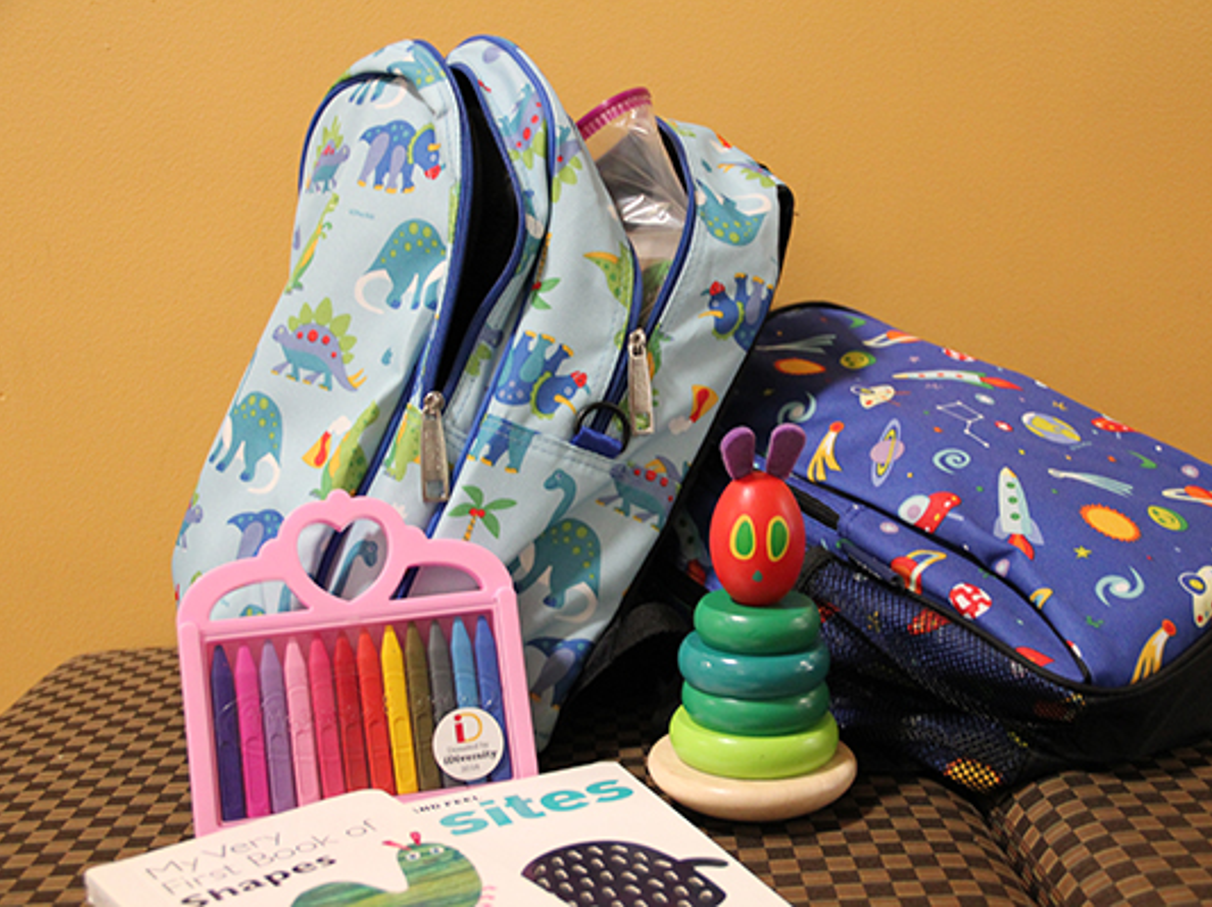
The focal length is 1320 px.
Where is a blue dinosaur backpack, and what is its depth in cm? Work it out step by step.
Pixel: (487, 344)
Opposite edges: (358, 589), (583, 146)
Size in the image = √((583 − 358)² + (589 − 146)²) = 497 px
Actual size ≈ 27.5 cm
Depth = focal length × actual size ÷ size in the image = 1320 × 27.5 ÷ 497 = 73.0 cm
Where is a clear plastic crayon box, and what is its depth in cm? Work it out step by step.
Pixel: (351, 678)
Opposite edges: (187, 710), (519, 642)
Size in the image = √((519 − 187)² + (710 − 642)²) = 339 px
Actual size ≈ 17.0 cm
Depth = focal length × actual size ÷ size in the image = 1320 × 17.0 ÷ 339 = 66.2 cm
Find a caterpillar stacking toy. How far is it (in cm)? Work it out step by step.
Pixel: (753, 658)
Opposite edges: (749, 817), (753, 435)
Size in the image = √((753 − 749)² + (817 − 435)²) = 382 px
Actual size ≈ 18.8 cm
Depth = focal length × actual size ÷ size in the image = 1320 × 18.8 ÷ 382 = 65.0 cm
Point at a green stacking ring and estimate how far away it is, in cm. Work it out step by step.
Pixel: (753, 749)
Opposite edges: (669, 742), (833, 751)
Size in the image = √((833 − 669)² + (751 − 742)²) = 164 px
Actual size ≈ 8.0 cm
Depth = focal length × actual size ÷ size in the image = 1320 × 8.0 ÷ 164 = 64.4 cm
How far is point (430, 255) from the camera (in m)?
0.720
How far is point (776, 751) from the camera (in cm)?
64.4
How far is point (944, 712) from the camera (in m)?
0.709
